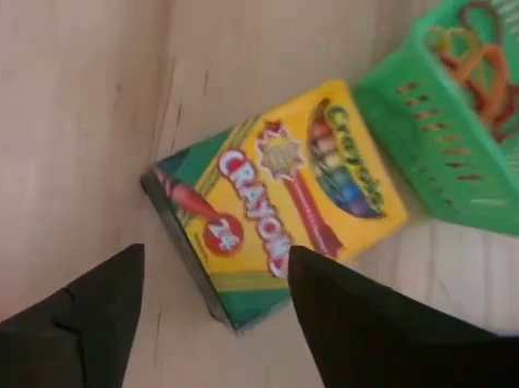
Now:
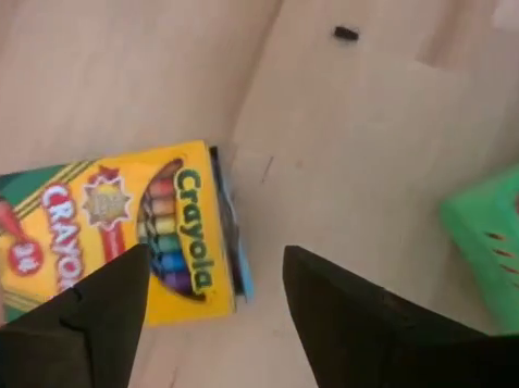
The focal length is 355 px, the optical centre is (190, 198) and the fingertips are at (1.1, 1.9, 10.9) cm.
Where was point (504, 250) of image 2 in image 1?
[420, 98]
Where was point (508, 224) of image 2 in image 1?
[426, 71]
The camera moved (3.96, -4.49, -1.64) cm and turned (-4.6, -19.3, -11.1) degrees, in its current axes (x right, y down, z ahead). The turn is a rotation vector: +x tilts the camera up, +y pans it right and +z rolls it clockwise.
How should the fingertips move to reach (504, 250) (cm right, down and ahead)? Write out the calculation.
Same point in image 1: (420, 98)
Lens distortion: small
Without the rotation = (420, 98) rotated by (4.6, 19.3, 11.1) degrees = (688, 102)
Parallax in x = 688 − 504 = 184 px
Pixels from centre = 688 − 190 = 498 px
Depth = (focal length × move right − pixels from centre × move ahead) ÷ parallax = (355 × 3.96 − 498 × (-1.64)) ÷ 184 = (1405.8 − (-816.72)) ÷ 184 = 2222.52 ÷ 184 = 12.1 cm
Right of the camera ≈ 10.9 cm
Down from the camera ≈ 1.8 cm
From the fingertips = (right, down, depth) − fingertips = (10.9, 1.8, 12.1) − (1.1, 1.9, 10.9) = (9.8, -0.1, 1.2) cm
Between the fingers? no
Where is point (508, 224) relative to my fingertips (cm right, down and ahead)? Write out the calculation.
Same point in image 1: (426, 71)
Lens distortion: small
Without the rotation = (426, 71) rotated by (4.6, 19.3, 11.1) degrees = (713, 63)
Parallax in x = 713 − 508 = 205 px
Pixels from centre = 713 − 190 = 523 px
Depth = (focal length × move right − pixels from centre × move ahead) ÷ parallax = (355 × 3.96 − 523 × (-1.64)) ÷ 205 = (1405.8 − (-857.72)) ÷ 205 = 2263.52 ÷ 205 = 11.0 cm
Right of the camera ≈ 10.0 cm
Down from the camera ≈ 0.8 cm
From the fingertips = (right, down, depth) − fingertips = (10.0, 0.8, 11.0) − (1.1, 1.9, 10.9) = (8.9, -1.1, 0.1) cm
Between the fingers? no
